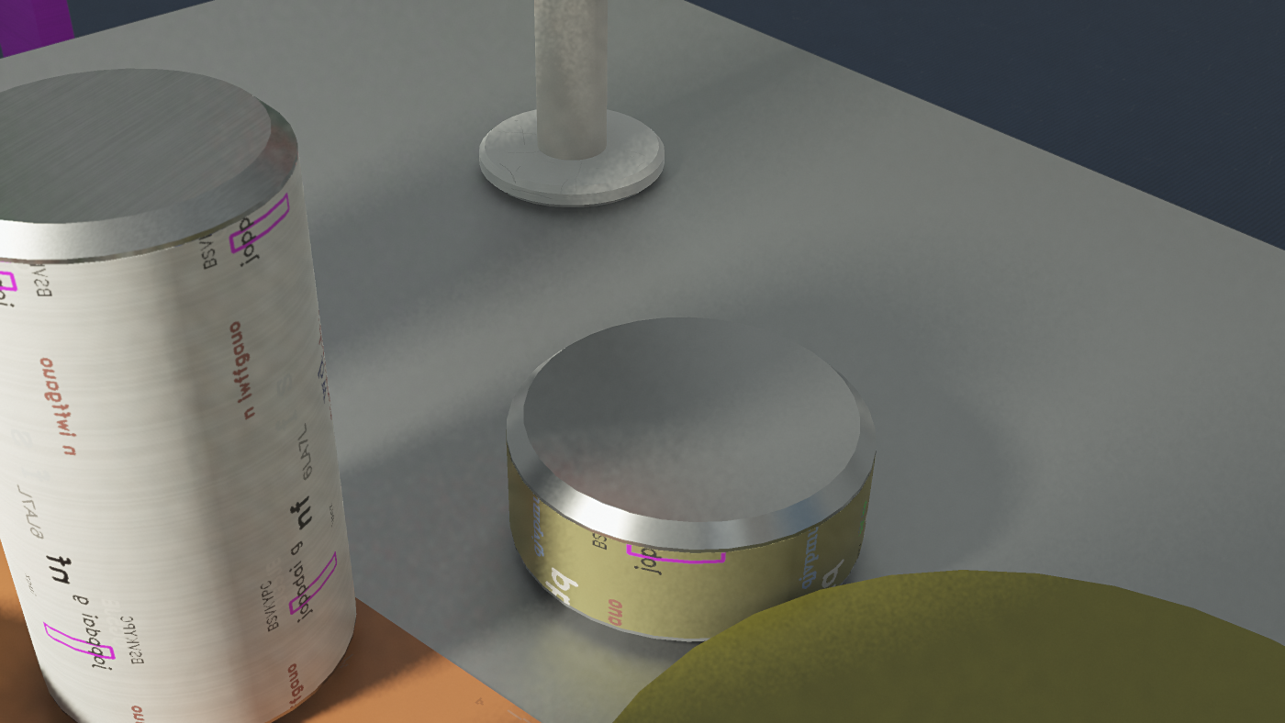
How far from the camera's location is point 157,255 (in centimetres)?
23.4

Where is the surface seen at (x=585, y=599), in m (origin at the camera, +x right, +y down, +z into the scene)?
(-0.013, 0.052, 0.325)

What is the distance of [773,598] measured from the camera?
32.0cm

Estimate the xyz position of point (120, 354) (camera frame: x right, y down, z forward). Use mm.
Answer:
(-85, -1, 241)

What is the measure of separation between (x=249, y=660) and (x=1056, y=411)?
22.3 centimetres

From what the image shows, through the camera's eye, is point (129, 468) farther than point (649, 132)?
No

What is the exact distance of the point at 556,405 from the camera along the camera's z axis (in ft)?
1.113

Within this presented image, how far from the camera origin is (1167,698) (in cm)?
30.3

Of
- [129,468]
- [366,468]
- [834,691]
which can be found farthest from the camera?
[366,468]

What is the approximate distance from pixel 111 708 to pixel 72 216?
0.109m

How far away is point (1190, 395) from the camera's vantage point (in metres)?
0.407

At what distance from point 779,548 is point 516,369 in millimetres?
123

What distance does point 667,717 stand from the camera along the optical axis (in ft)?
0.957

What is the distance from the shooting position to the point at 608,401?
0.341m

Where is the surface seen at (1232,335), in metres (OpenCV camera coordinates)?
(0.172, -0.008, 0.432)

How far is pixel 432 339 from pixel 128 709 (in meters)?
0.157

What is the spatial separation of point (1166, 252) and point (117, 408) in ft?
1.116

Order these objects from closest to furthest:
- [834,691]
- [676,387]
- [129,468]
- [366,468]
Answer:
1. [129,468]
2. [834,691]
3. [676,387]
4. [366,468]

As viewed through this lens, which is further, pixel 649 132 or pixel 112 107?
pixel 649 132

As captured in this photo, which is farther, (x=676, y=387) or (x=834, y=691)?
(x=676, y=387)

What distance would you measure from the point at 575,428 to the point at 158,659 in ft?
0.333

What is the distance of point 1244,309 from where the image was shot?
0.443 m

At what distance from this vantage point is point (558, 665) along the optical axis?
32.1 cm
